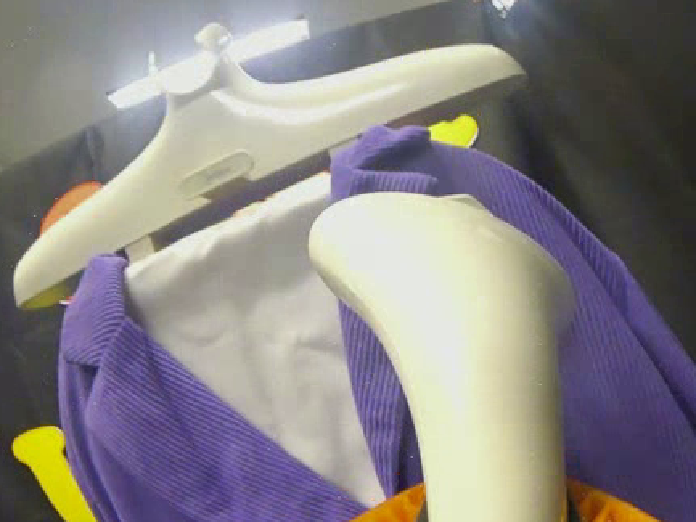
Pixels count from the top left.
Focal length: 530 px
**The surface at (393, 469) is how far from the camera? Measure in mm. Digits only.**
237

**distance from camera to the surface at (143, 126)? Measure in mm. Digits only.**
1018

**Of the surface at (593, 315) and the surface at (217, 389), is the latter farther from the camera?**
yes

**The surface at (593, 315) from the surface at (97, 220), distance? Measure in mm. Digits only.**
311

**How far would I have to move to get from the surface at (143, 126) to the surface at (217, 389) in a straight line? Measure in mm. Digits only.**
918

